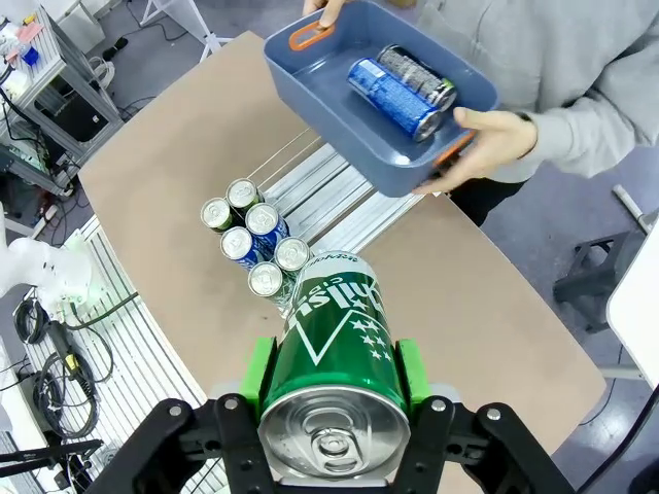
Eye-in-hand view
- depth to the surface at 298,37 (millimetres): 464
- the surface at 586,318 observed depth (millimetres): 1418
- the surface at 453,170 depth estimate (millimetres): 425
